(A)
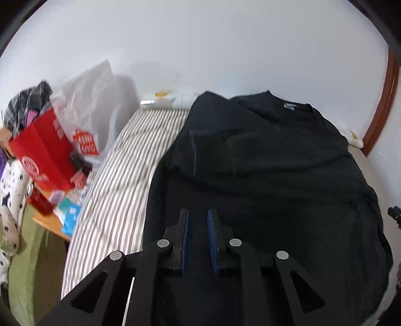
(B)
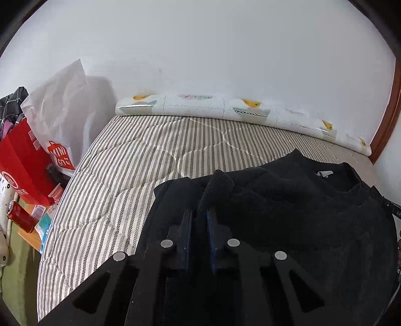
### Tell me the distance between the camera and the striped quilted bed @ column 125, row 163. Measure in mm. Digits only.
218

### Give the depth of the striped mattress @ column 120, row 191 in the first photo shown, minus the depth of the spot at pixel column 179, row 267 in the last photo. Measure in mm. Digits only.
162

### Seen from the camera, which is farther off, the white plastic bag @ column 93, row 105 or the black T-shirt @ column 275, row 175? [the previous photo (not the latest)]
white plastic bag

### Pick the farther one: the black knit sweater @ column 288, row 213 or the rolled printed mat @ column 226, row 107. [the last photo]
rolled printed mat

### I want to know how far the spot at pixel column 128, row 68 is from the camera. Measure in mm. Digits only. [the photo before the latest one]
331

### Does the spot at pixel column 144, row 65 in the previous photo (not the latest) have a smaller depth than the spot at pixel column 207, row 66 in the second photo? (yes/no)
No.

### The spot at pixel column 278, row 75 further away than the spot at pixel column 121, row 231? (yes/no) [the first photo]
Yes.

